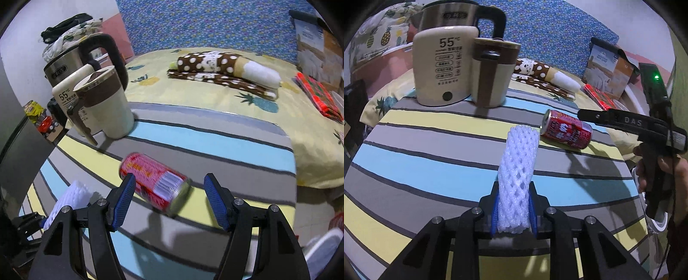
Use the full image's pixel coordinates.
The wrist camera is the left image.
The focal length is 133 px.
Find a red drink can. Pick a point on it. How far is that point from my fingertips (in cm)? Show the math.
Where the fingertips would meet: at (169, 179), depth ≈ 12.9 cm
Red drink can: at (154, 184), depth ≈ 13.7 cm
Ahead = object depth − fingertip depth = 13.7 − 12.9 = 0.8 cm
Right of the fingertips ≈ -1.6 cm
Down from the fingertips ≈ 0.8 cm
Total distance = √(ahead² + right² + down²) = √(0.8² + (-1.6)² + 0.8²) = 2.0 cm
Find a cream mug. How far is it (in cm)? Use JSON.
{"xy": [103, 103], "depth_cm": 20.2}
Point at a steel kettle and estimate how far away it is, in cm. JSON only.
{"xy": [71, 64], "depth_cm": 19.4}
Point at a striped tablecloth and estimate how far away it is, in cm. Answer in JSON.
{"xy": [215, 150], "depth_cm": 20.4}
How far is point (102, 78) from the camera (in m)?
0.177
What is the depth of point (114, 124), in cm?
24.2
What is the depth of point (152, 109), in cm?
31.3
